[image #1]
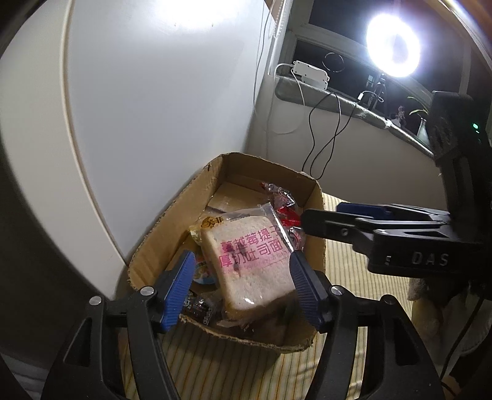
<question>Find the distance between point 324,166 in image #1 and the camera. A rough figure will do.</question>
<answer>659 mm</answer>
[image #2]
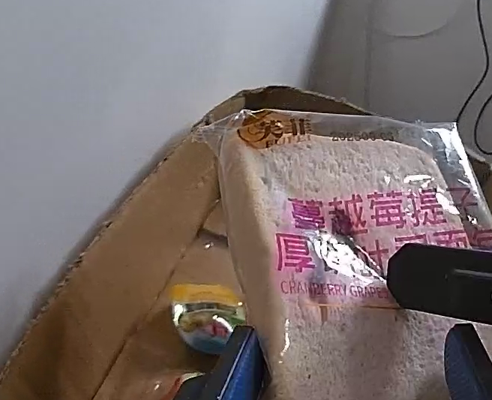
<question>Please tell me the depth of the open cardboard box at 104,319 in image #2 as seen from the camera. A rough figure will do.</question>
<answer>190 mm</answer>
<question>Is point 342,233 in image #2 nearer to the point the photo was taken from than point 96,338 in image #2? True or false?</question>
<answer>True</answer>
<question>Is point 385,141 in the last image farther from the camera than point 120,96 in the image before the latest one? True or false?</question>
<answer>True</answer>
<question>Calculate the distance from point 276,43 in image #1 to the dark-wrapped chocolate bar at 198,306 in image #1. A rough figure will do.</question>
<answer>752 mm</answer>
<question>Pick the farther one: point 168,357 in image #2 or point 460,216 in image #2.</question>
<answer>Point 168,357 in image #2</answer>
